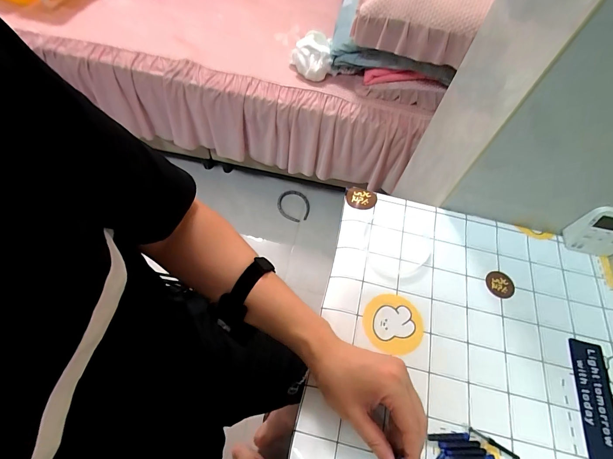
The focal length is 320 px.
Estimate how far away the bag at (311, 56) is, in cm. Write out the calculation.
Edges: (311, 30), (312, 81)
Physical span ≈ 15.8 cm
Span in pixels = sqrt((312 - 311)^2 + (81 - 30)^2) = 51 px
Distance from the camera = focal length * physical span / span in pixels = 320 * 15.8 / 51 = 99.1 cm
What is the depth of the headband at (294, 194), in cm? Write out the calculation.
Edges: (277, 206), (310, 206)
Physical span ≈ 13.8 cm
Span in pixels = 310 - 277 = 33 px
Distance from the camera = focal length * physical span / span in pixels = 320 * 13.8 / 33 = 133.8 cm
